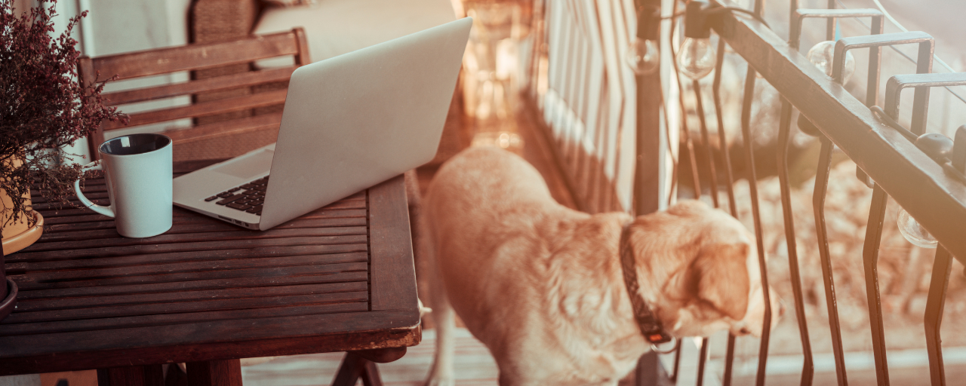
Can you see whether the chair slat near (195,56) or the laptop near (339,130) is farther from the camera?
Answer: The chair slat
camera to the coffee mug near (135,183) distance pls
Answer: Roughly 78.8 centimeters
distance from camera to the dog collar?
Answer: Roughly 105.7 centimeters
